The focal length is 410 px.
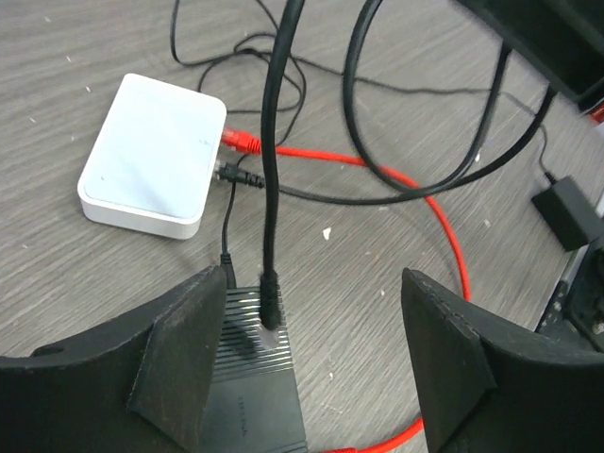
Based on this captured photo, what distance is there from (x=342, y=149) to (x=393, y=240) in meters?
0.092

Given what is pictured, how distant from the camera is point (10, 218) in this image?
0.765 ft

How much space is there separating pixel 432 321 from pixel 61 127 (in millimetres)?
264

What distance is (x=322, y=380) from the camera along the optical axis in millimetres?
264

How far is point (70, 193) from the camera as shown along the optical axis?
0.252m

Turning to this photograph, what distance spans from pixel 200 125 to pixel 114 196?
7.7 centimetres

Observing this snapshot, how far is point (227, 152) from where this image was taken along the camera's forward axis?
1.022 feet

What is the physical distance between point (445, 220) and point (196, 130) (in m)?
0.228

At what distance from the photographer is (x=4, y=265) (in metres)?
0.223

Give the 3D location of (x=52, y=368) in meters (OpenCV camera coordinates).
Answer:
(-0.033, 0.019, 0.055)

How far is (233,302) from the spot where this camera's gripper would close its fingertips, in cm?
9.9

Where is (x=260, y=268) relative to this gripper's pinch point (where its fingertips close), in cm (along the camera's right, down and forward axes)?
(-3.2, 1.0, 13.2)

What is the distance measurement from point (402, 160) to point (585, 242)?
0.218 metres

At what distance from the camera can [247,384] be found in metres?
0.221

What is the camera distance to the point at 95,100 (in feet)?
0.936

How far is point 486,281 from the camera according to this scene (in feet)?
1.193

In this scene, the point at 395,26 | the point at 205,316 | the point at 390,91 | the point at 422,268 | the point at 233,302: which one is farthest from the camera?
the point at 395,26

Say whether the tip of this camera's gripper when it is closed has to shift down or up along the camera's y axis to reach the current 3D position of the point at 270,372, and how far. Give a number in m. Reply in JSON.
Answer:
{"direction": "down", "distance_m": 0.063}

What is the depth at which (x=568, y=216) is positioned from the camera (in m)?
0.419

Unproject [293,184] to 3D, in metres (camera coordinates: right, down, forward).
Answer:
(-0.006, -0.033, 0.323)

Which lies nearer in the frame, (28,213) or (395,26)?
(28,213)

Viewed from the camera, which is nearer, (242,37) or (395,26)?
(242,37)

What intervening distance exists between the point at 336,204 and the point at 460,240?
0.425ft

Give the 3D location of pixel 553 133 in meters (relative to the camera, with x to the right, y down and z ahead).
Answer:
(0.341, -0.126, 0.535)

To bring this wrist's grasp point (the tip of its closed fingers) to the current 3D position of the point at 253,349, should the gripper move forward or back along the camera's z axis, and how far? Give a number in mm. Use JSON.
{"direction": "forward", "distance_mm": 80}

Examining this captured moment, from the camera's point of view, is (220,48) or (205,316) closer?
(205,316)

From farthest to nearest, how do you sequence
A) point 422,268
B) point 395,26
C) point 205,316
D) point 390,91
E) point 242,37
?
1. point 395,26
2. point 390,91
3. point 242,37
4. point 422,268
5. point 205,316
